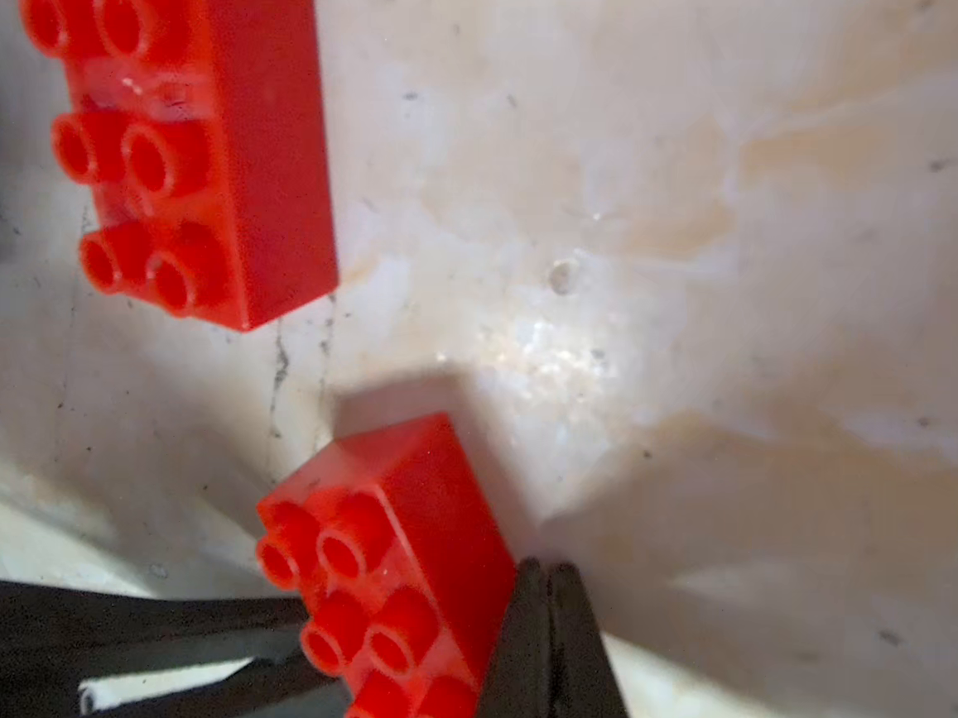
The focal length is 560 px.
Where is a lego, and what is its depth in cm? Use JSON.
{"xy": [386, 544], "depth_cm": 8.8}
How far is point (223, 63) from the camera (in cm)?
7.4
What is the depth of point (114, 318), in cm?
13.6
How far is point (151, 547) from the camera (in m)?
0.164
